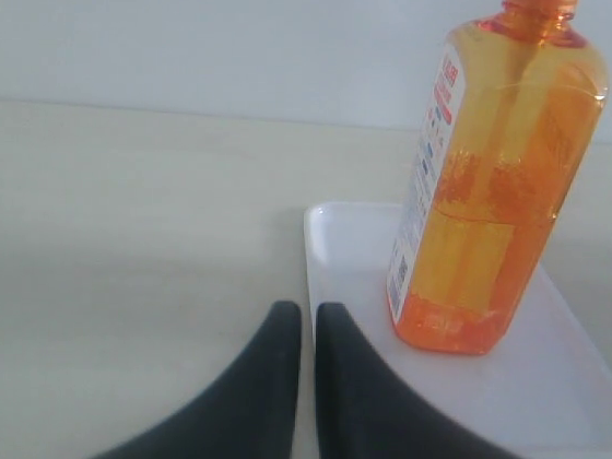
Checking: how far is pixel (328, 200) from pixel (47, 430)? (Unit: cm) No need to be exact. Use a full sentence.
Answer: The real-world distance between pixel (328, 200) and pixel (47, 430) is approximately 32 cm.
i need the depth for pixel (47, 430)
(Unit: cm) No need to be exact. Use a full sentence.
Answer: The camera sees pixel (47, 430) at a depth of 30 cm.
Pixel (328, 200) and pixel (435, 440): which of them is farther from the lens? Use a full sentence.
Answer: Of pixel (328, 200) and pixel (435, 440), the more distant from the viewpoint is pixel (328, 200).
